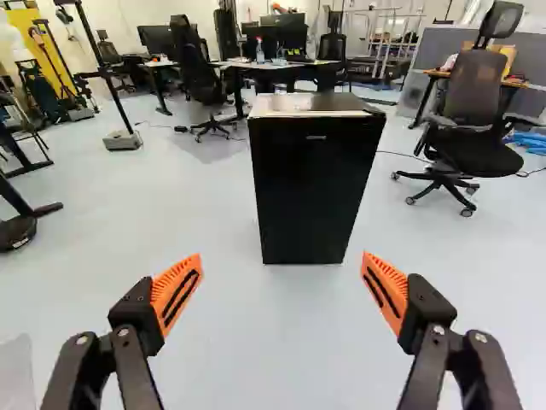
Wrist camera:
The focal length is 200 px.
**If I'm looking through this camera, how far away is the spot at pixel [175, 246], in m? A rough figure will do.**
1.3 m

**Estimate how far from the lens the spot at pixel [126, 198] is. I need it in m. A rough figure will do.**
1.7 m

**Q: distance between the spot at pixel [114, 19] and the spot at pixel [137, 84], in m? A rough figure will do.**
1.4 m

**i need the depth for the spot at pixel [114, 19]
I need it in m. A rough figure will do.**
4.4 m

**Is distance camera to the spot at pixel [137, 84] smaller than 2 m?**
no

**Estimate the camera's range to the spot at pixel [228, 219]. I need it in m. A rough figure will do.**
1.5 m

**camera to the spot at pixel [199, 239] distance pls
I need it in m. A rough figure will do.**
1.3 m

